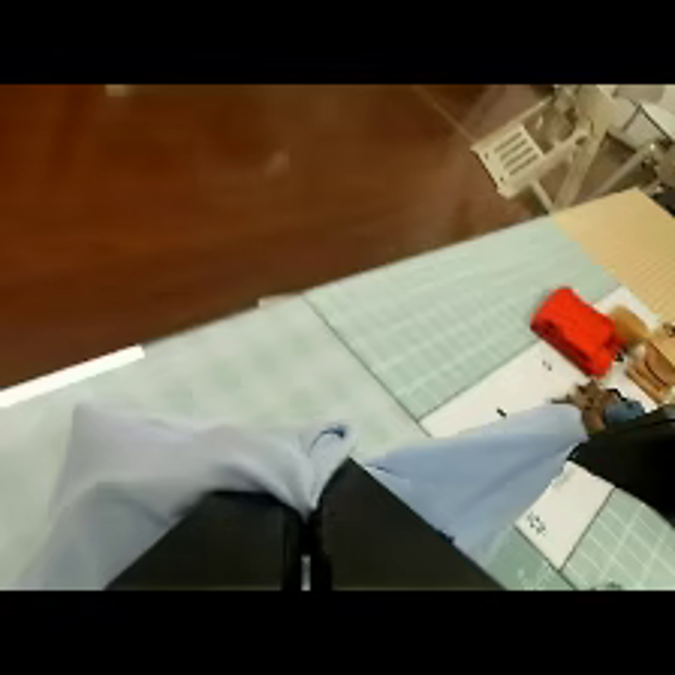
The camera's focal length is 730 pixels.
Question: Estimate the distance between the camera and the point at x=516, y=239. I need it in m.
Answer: 1.703 m

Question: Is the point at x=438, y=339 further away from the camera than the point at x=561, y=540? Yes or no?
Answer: yes

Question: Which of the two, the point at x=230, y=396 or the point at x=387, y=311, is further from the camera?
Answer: the point at x=387, y=311

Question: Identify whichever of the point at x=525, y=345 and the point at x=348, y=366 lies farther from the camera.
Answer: the point at x=525, y=345

